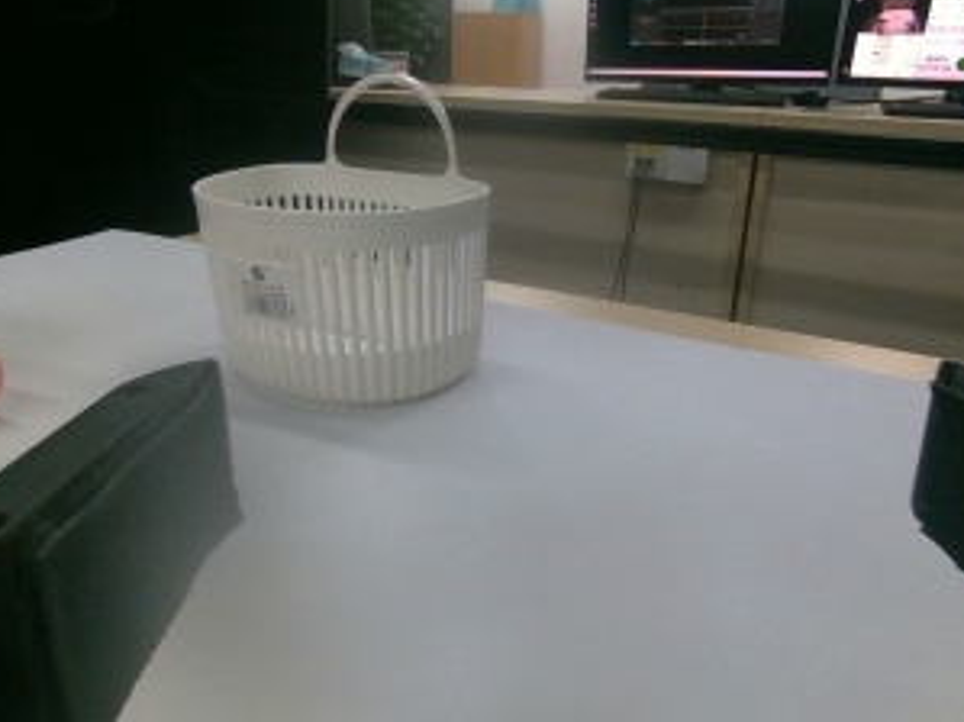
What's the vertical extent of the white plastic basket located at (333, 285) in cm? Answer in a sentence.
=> I'd say 10.1 centimeters.
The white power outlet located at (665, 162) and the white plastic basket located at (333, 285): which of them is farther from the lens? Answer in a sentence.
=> The white power outlet, it's more distant.
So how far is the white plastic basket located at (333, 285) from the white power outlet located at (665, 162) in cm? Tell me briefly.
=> Close to 125.1 centimeters.
